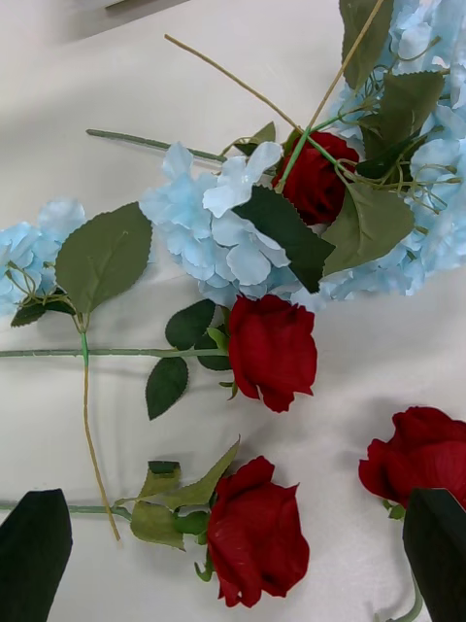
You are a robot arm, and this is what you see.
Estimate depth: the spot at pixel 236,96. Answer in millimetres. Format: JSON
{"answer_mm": 463}

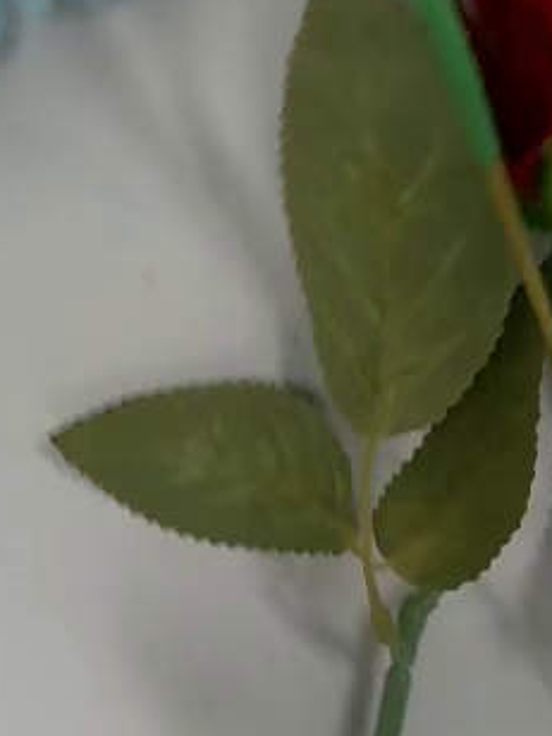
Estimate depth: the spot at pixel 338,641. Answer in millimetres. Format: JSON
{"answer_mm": 190}

